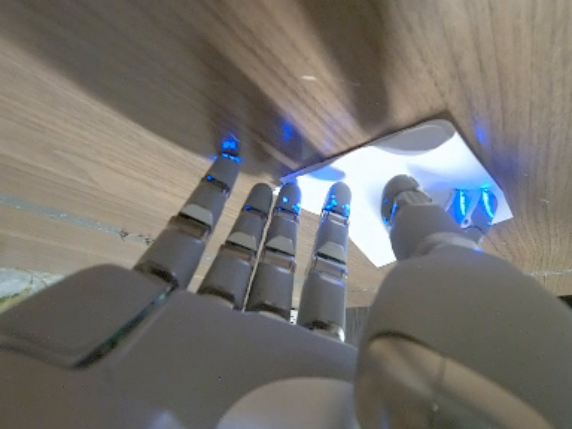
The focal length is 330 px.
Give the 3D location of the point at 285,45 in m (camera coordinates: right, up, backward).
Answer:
(0.000, 0.052, -0.116)

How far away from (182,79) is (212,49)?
0.064 feet

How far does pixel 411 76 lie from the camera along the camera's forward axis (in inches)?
4.92

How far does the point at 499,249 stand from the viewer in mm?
307

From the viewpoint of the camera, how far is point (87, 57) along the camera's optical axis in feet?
0.410

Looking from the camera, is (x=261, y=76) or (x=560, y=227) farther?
(x=560, y=227)

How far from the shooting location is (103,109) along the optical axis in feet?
0.493

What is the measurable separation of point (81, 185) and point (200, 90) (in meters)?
0.128

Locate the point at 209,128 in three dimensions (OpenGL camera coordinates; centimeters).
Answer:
(-3.5, 3.6, -15.8)

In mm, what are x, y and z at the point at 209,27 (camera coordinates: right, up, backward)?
(-24, 55, -111)

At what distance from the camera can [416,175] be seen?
17.8 cm

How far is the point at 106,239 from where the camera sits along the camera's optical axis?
32.1cm

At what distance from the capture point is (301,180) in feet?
0.624

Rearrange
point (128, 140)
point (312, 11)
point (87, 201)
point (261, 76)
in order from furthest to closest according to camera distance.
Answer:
point (87, 201) → point (128, 140) → point (261, 76) → point (312, 11)

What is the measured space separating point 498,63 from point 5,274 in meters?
0.555

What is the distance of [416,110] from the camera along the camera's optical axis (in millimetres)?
141

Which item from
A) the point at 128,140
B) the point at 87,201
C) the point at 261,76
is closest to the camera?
the point at 261,76

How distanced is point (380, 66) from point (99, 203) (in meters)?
0.211

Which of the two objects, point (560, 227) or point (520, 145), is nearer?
point (520, 145)

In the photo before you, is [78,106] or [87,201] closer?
[78,106]

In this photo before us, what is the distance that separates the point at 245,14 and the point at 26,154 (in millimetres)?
152

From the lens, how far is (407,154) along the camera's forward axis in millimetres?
163

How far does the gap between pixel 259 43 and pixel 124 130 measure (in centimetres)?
8.3
